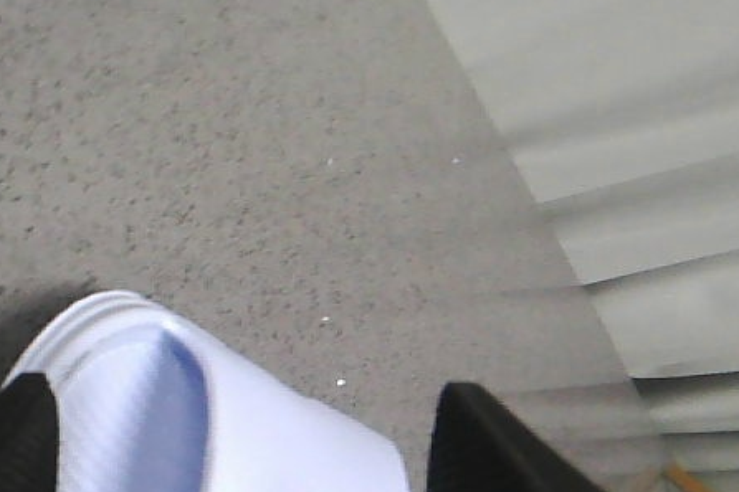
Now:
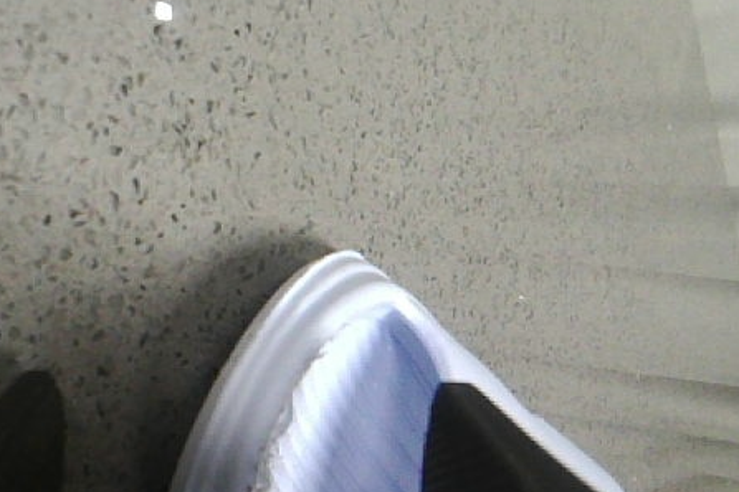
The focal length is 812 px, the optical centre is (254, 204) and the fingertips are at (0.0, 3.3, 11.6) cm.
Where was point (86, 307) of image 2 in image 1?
out of view
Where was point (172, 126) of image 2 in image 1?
out of view
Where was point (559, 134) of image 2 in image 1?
[335, 180]
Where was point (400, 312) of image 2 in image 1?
[166, 328]
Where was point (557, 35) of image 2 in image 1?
[315, 101]
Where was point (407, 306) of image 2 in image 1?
[173, 324]
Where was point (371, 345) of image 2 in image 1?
[146, 359]
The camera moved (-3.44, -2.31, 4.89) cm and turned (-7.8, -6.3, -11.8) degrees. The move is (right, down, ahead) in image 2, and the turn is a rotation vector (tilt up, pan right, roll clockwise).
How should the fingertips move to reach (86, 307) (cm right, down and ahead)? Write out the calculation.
Match in image 1: out of view, so can't triangulate
Depth: about 14.1 cm
Right of the camera = (x - centre x) * depth / focal length = (86 - 254) * 14.1 / 812 = -2.9 cm
Down from the camera = (y - centre y) * depth / focal length = (307 - 204) * 14.1 / 812 = 1.8 cm
From the fingertips = (right, down, depth) - fingertips = (-2.9, 1.8, 14.1) - (0.0, 3.3, 11.6) = (-2.9, -1.5, 2.5) cm
Would closing now pinch that exact spot? no
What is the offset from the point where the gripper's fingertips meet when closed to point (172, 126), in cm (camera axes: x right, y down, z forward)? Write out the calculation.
Match in image 1: out of view, so can't triangulate
Depth: about 15.7 cm
Right of the camera = (x - centre x) * depth / focal length = (172 - 254) * 15.7 / 812 = -1.6 cm
Down from the camera = (y - centre y) * depth / focal length = (126 - 204) * 15.7 / 812 = -1.5 cm
From the fingertips = (right, down, depth) - fingertips = (-1.6, -1.5, 15.7) - (0.0, 3.3, 11.6) = (-1.6, -4.8, 4.1) cm
Would closing now pinch that exact spot? no
